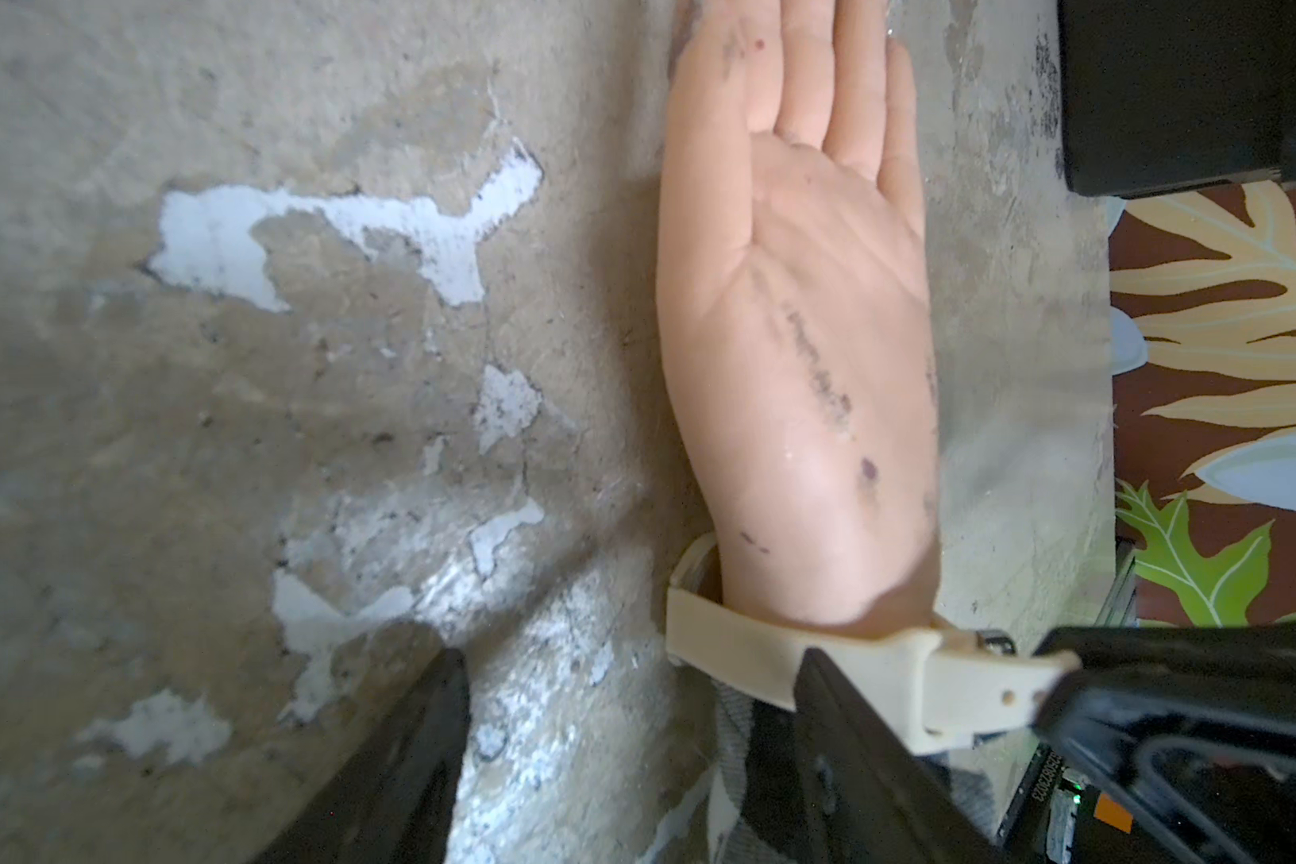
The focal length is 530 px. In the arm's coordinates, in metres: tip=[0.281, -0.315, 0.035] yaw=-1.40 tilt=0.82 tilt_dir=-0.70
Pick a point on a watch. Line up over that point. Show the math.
Watch: at (872, 653)
Going straight down, the gripper lands at: (566, 635)
Gap right in the image ~ 0.036 m
Gap up in the image ~ 0.003 m
Image right, in the arm's axes = (cos(yaw), sin(yaw)) = (cos(-1.40), sin(-1.40)) = (0.170, -0.985)
Image up, in the arm's axes = (-sin(yaw), cos(yaw)) = (0.985, 0.170)
Move = gap right * image right + gap up * image up = 0.036 * (0.170, -0.985) + 0.003 * (0.985, 0.170) = (0.009, -0.035) m
Target = tip + move = (0.281, -0.315) + (0.009, -0.035) = (0.290, -0.350) m
Distance to move = sqrt(0.009**2 + (-0.035)**2) = 0.036 m
Lined up before the move (within 0.02 m)? 0.036 >= 0.02, so no
